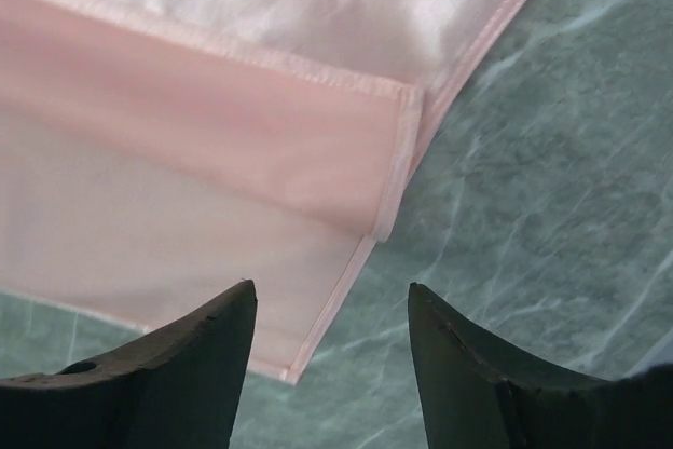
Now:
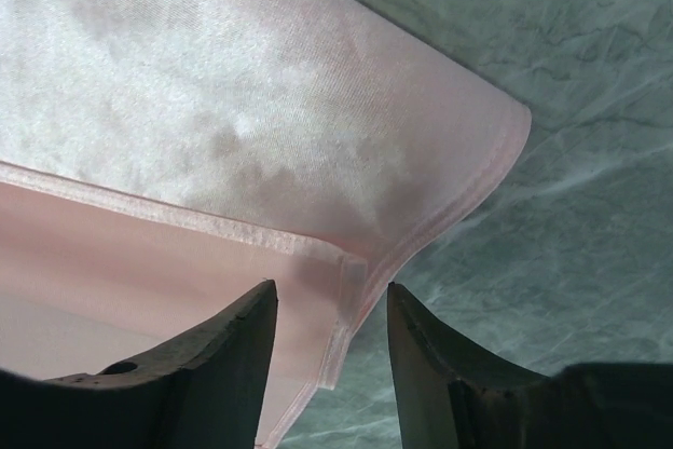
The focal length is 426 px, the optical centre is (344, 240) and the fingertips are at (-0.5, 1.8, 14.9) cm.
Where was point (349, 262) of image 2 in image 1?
[408, 97]
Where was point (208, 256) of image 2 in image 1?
[277, 92]
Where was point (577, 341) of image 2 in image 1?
[594, 198]
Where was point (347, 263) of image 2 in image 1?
[406, 98]
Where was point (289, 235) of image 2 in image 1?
[353, 73]
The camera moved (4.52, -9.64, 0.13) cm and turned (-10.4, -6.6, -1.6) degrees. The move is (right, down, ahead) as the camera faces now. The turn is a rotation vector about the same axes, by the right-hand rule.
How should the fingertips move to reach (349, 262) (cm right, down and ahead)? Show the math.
Match in image 1: (408, 97)
Lens distortion: small
With the camera's turn undone = (408, 97) rotated by (10.4, 6.6, 1.6) degrees = (473, 2)
Parallax in y = 2 - 262 = -260 px
Pixels from centre = 2 - 240 = -238 px
Depth = (focal length · move down - pixels from centre · move ahead) / parallax = (426 · (-9.64) - (-238) · 0.13) / (-260) = (-4106.64 - (-30.94)) / (-260) = -4075.7 / (-260) = 15.7 cm
Right of the camera = (x - centre x) · depth / focal length = (349 - 344) · 15.7 / 426 = 0.2 cm
Down from the camera = (y - centre y) · depth / focal length = (262 - 240) · 15.7 / 426 = 0.8 cm
Offset = (right, down, depth) - fingertips = (0.2, 0.8, 15.7) - (-0.5, 1.8, 14.9) = (0.7, -1.0, 0.8) cm
Is that point where the fingertips would close? maybe
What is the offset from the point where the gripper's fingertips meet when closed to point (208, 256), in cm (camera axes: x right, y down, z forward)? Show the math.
Match in image 1: (277, 92)
Lens distortion: small
With the camera's turn undone = (277, 92) rotated by (10.4, 6.6, 1.6) degrees = (329, -1)
Parallax in y = -1 - 256 = -257 px
Pixels from centre = -1 - 240 = -241 px
Depth = (focal length · move down - pixels from centre · move ahead) / parallax = (426 · (-9.64) - (-241) · 0.13) / (-257) = (-4106.64 - (-31.33)) / (-257) = -4075.31 / (-257) = 15.9 cm
Right of the camera = (x - centre x) · depth / focal length = (208 - 344) · 15.9 / 426 = -5.1 cm
Down from the camera = (y - centre y) · depth / focal length = (256 - 240) · 15.9 / 426 = 0.6 cm
Offset = (right, down, depth) - fingertips = (-5.1, 0.6, 15.9) - (-0.5, 1.8, 14.9) = (-4.6, -1.2, 1.0) cm
Is that point where the fingertips would close? no
